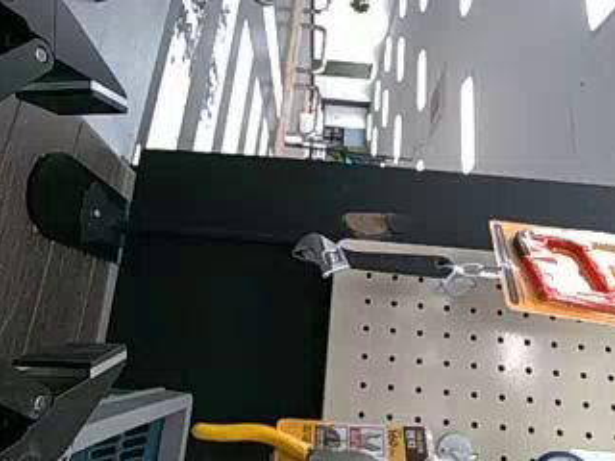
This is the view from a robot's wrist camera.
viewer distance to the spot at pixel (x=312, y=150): 176.2 in.
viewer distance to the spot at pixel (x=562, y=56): 80.6 in.
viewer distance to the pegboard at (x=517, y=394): 17.0 in.
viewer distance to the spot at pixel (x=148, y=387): 17.2 in.
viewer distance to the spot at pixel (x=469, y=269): 15.5 in.
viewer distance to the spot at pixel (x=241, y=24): 111.5 in.
